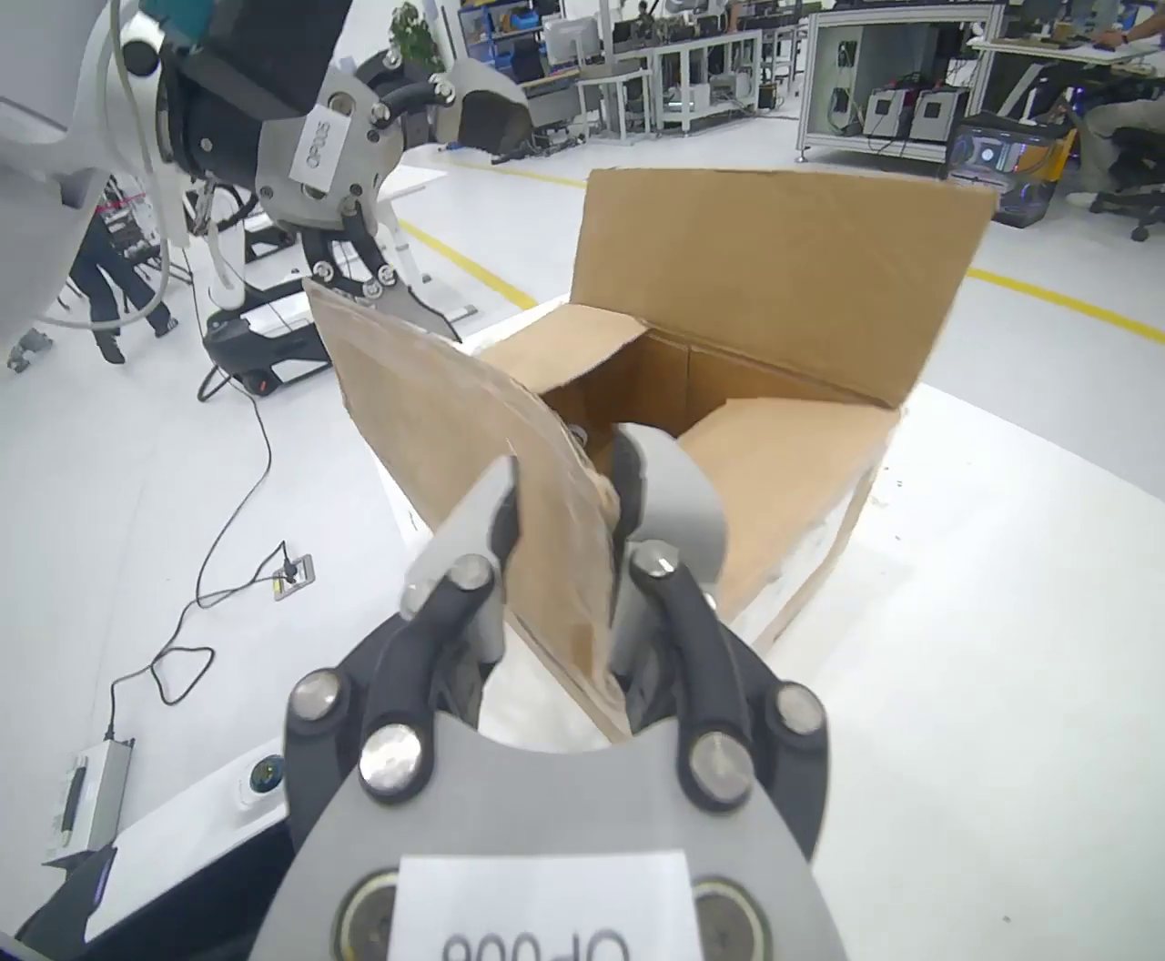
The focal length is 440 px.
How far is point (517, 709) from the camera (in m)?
0.331
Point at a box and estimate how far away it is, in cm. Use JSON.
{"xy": [778, 351], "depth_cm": 29.9}
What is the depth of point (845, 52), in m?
2.523
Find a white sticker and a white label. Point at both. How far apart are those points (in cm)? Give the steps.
White sticker: at (325, 128), depth ≈ 19.0 cm
White label: at (604, 905), depth ≈ 4.6 cm
Offset in the image plane ≈ 23.1 cm
Depth offset = 19.0 − 4.6 = 14.4 cm
Distance = √(offset in the image plane² + depth offset²) = √(23.1² + 14.4²) = 27.2 cm
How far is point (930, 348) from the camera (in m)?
0.229
